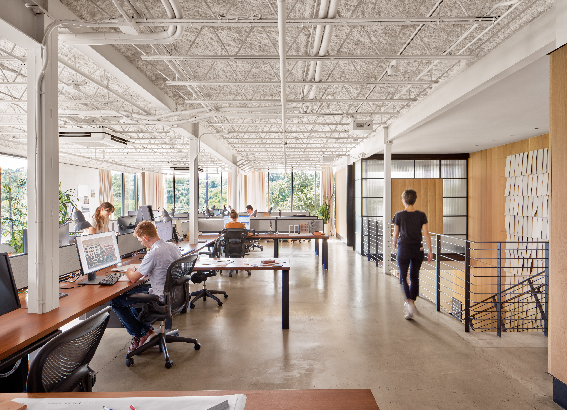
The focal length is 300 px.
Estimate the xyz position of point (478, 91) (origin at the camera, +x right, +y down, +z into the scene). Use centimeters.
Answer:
(235, -136, 366)

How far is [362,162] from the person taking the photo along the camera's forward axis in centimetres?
884

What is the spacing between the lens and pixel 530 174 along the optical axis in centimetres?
638

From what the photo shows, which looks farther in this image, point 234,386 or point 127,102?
point 127,102

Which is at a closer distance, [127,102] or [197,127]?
[127,102]

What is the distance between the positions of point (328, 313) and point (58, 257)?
119 inches

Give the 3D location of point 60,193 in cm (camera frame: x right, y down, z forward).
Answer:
(-394, -20, 536)

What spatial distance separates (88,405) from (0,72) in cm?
545

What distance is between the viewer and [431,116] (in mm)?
4703

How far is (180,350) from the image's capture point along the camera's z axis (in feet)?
9.76

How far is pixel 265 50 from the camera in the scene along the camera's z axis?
3.68 metres

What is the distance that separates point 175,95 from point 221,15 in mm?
2865

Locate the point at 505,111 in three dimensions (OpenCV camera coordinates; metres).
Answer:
(3.45, -1.45, 4.70)

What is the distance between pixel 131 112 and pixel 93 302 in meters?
3.89

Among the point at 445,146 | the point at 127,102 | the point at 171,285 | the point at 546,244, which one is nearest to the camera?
the point at 171,285

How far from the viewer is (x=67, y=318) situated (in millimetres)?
2066

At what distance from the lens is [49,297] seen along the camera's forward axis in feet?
7.18

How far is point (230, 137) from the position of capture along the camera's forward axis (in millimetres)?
8117

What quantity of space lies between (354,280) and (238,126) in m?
4.32

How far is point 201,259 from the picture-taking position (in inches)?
165

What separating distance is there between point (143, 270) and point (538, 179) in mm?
7331

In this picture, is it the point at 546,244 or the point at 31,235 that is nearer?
the point at 31,235

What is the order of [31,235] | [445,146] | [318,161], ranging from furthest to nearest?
1. [318,161]
2. [445,146]
3. [31,235]
